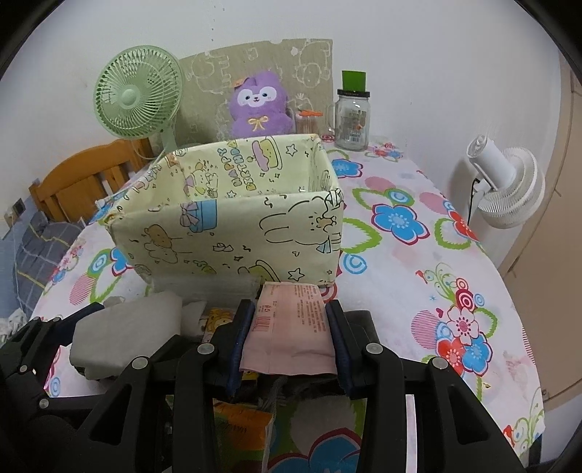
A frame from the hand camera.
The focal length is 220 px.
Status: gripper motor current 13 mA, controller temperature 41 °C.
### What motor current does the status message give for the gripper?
13 mA

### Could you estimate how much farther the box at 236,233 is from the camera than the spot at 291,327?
Around 4.9 centimetres.

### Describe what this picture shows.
A black robotic gripper holds a pinkish item over a cluttered table with a flowered covering, with a large patterned box and other household things behind it.

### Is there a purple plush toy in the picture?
Yes, there is one.

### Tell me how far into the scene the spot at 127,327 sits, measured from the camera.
Around 11.5 centimetres.

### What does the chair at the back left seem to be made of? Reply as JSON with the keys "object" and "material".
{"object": "chair", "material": "wood"}

